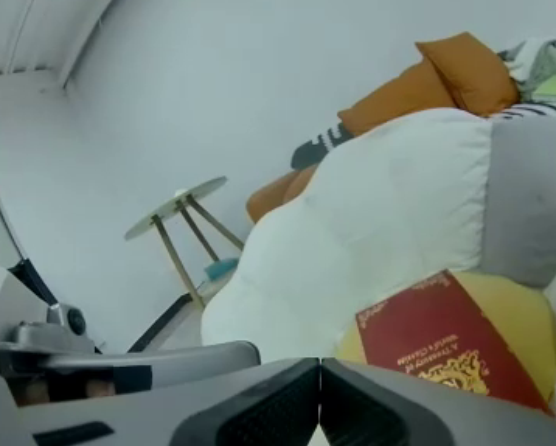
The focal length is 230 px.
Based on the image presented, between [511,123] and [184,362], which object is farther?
[511,123]

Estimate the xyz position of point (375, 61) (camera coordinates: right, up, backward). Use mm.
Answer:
(500, 911, -1096)

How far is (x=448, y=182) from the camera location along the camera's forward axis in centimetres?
37.8

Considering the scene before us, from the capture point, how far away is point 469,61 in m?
0.745

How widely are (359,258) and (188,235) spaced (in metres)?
1.901

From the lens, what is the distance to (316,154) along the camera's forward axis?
1339 millimetres

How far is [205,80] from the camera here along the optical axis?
1.513 metres

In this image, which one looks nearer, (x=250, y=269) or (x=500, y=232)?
(x=500, y=232)

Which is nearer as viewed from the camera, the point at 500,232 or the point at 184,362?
the point at 184,362

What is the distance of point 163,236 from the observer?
113.5 cm

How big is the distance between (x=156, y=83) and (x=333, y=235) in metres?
1.956

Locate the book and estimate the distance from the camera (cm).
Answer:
[457,339], 21.0 cm

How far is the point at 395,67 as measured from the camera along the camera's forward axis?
1.065m

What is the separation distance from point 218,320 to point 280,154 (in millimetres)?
1244

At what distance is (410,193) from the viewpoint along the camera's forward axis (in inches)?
16.90

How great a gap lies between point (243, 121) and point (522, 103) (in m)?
1.574

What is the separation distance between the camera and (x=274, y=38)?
1.254 metres

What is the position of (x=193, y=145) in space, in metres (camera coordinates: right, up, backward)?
(-0.646, 0.584, -1.744)
